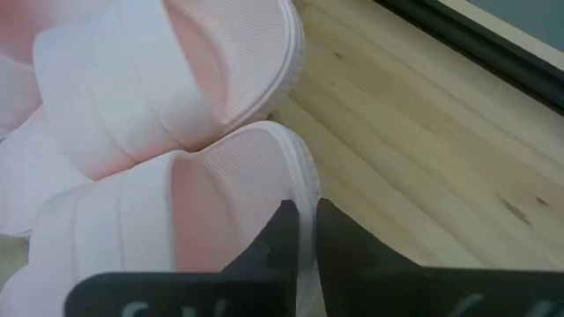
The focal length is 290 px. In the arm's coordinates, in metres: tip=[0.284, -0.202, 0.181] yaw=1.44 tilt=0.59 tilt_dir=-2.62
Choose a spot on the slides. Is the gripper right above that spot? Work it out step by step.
Slides: at (132, 132)
Spot straight below the gripper: (362, 196)
Offset right in the image ≈ -0.080 m
Offset up in the image ≈ 0.033 m
Image right, in the arm's axes = (cos(yaw), sin(yaw)) = (cos(1.44), sin(1.44)) = (0.130, 0.991)
Image up, in the arm's axes = (-sin(yaw), cos(yaw)) = (-0.991, 0.130)
Move = offset right * image right + offset up * image up = -0.080 * (0.130, 0.991) + 0.033 * (-0.991, 0.130) = (-0.043, -0.075) m
New position = tip + move = (0.284, -0.202) + (-0.043, -0.075) = (0.241, -0.277) m
Length of the move = sqrt((-0.043)^2 + (-0.075)^2) = 0.086 m
Lined up (within 0.02 m)? 0.086 >= 0.02, so no
